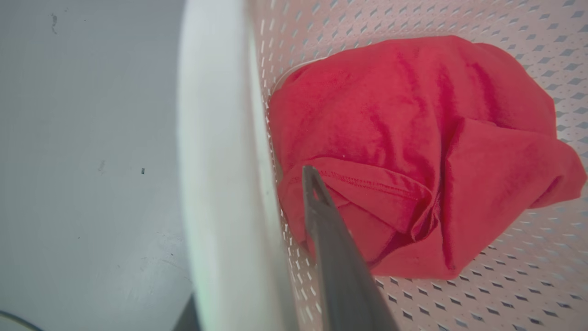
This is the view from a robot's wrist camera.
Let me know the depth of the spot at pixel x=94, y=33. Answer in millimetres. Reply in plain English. The camera depth at the spot at pixel x=94, y=33 is 405 millimeters.
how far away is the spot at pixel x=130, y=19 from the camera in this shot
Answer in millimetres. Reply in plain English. The depth of the spot at pixel x=130, y=19 is 414 millimeters.
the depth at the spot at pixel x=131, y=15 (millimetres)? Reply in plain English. The spot at pixel x=131, y=15 lies at roughly 414 millimeters from the camera.
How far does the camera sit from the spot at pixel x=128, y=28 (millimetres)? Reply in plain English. The camera's distance to the spot at pixel x=128, y=28 comes out to 412 millimeters.
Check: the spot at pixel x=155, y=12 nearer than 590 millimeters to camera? yep
